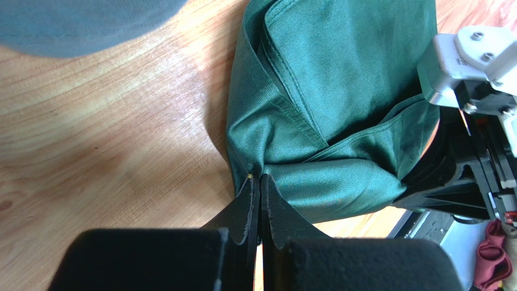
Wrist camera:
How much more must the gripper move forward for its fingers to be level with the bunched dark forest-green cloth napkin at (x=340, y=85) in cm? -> 7.6 cm from the fingertips.
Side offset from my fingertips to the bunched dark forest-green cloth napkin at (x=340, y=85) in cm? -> That's 5.7 cm to the right.
